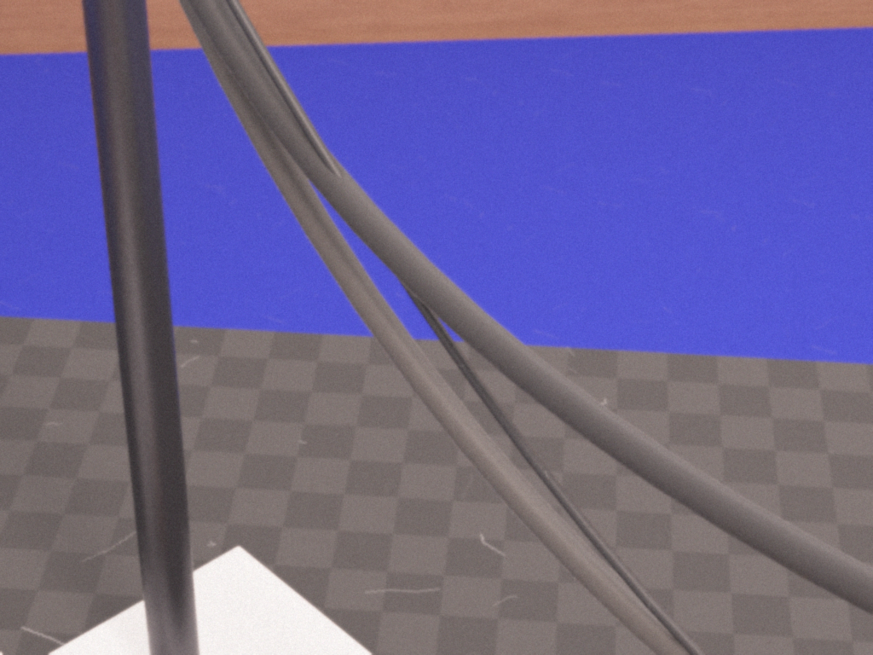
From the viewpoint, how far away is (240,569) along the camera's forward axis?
2.591 feet

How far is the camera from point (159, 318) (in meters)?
0.636

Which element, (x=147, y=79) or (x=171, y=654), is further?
(x=171, y=654)

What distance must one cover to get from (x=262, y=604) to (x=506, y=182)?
208.6cm

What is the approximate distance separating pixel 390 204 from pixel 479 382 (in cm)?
227.4

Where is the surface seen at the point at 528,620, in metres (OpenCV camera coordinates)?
(0.036, 0.117, 0.789)

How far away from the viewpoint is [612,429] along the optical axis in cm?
47.6

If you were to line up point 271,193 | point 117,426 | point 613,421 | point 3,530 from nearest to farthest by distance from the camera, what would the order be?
1. point 613,421
2. point 3,530
3. point 117,426
4. point 271,193

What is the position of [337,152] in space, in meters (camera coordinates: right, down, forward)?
(-0.145, -0.256, 2.893)

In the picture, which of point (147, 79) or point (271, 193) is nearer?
point (147, 79)

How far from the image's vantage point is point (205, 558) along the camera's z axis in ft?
2.679

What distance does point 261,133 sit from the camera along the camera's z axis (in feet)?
1.774

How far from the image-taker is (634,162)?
2878mm

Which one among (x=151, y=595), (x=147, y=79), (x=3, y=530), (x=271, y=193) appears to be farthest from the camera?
(x=271, y=193)

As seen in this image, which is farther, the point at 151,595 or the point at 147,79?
the point at 151,595

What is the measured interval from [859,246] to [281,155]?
225.3 cm

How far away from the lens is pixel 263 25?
10.281ft

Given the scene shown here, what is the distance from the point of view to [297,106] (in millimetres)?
527

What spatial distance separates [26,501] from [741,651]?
0.306 metres

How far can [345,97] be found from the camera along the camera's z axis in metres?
3.024

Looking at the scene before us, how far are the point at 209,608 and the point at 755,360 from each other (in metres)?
0.302

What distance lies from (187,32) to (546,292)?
85.9 centimetres

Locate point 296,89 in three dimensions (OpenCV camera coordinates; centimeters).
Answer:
(-21.5, -36.4, 304.2)
